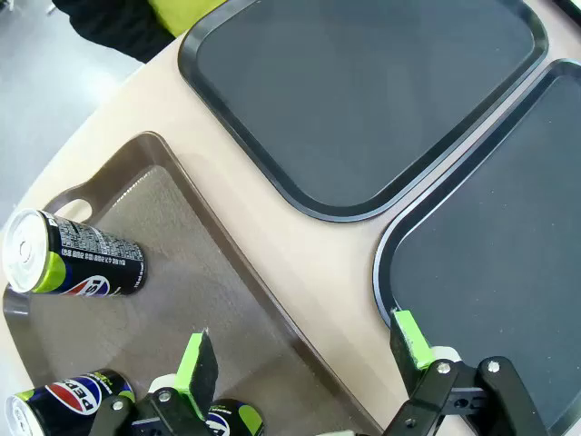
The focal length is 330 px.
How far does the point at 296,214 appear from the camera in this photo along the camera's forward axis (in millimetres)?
251

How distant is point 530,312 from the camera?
0.21 metres

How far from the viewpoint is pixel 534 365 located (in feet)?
0.67

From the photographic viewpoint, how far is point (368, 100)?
25.5 centimetres

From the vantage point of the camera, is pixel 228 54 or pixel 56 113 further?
pixel 56 113

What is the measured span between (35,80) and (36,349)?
173.7cm

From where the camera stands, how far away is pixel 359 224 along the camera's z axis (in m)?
0.24

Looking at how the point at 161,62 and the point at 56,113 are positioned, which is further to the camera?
the point at 56,113

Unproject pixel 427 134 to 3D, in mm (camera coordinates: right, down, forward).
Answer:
(110, -70, 244)

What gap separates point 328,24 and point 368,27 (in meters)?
0.04

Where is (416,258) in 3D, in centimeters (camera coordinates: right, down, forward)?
(9.3, 2.7, 23.2)

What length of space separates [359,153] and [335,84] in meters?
0.07

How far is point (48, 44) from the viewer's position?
51.34 inches

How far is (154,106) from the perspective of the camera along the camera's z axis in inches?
11.28

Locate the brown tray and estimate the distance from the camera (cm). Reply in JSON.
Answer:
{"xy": [182, 236], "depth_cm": 26.1}

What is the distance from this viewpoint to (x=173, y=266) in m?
0.26

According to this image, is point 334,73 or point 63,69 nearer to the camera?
point 334,73

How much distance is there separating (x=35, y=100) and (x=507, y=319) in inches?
76.12
